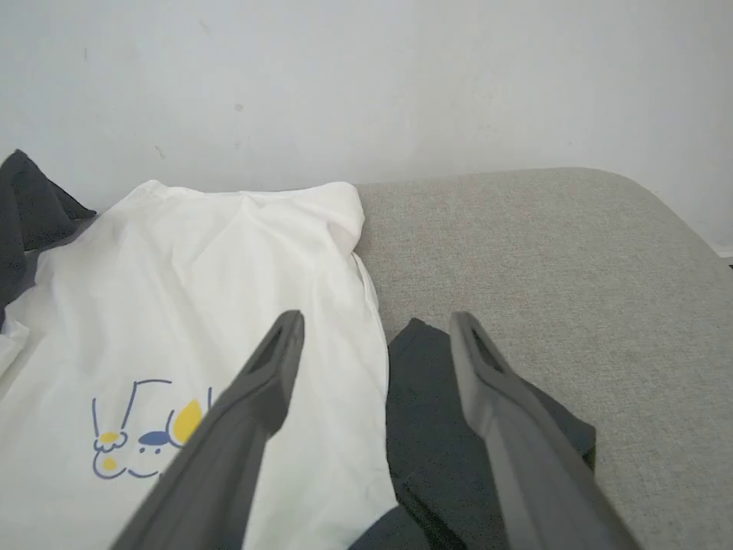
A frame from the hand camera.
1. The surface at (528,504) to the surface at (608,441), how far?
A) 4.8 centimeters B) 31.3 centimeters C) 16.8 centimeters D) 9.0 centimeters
C
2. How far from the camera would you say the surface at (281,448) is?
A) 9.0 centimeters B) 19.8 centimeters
B
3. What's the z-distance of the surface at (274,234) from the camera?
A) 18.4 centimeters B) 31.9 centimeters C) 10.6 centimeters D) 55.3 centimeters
B
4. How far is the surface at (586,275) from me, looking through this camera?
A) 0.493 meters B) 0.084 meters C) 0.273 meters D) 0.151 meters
C
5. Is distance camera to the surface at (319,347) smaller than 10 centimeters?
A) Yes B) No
B
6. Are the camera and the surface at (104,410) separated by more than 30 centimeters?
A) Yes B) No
B
